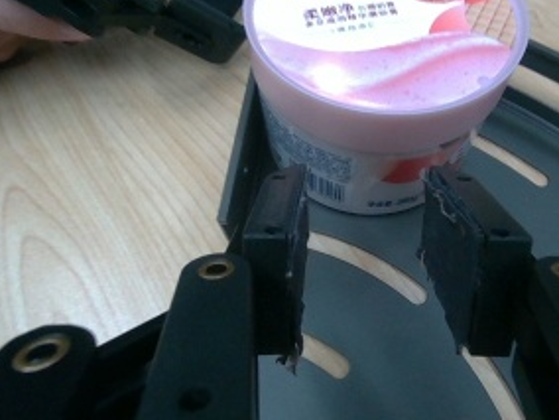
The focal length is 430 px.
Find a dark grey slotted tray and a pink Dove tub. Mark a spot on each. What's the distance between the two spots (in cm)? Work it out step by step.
Dark grey slotted tray: at (410, 381), depth ≈ 15.3 cm
Pink Dove tub: at (386, 26), depth ≈ 14.1 cm
Gap across the image ≈ 12.3 cm
Depth gap = 15.3 - 14.1 = 1.2 cm
Distance = √(gap across the image² + depth gap²) = √(12.3² + 1.2²) = 12.4 cm
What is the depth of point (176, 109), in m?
0.216
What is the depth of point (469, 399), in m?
0.150
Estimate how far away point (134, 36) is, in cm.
24.2
